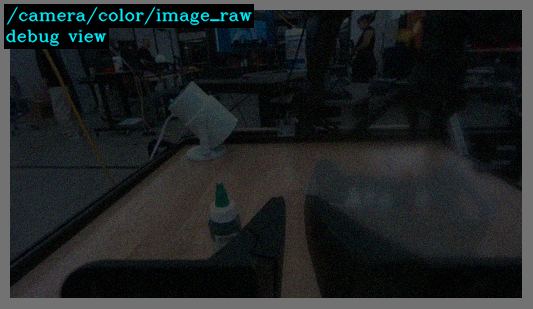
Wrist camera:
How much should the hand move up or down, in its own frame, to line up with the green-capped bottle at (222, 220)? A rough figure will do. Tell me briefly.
Around 96 mm down, I think.
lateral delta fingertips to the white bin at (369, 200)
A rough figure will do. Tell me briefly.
Close to 139 mm to the right.
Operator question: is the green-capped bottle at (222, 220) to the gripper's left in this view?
yes
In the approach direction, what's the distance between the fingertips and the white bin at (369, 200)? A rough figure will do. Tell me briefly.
About 241 mm, forward only.
